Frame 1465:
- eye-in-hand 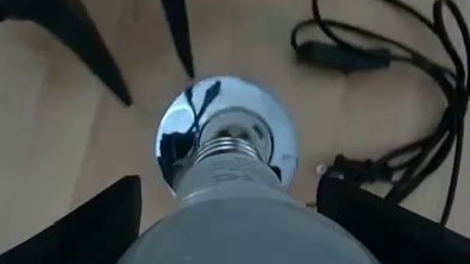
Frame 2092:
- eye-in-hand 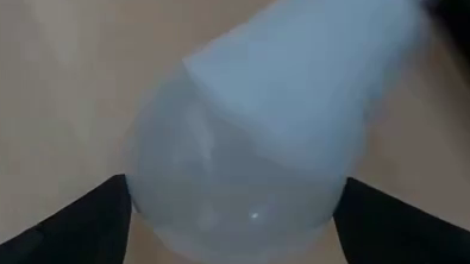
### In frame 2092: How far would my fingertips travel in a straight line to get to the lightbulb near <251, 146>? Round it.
2 cm

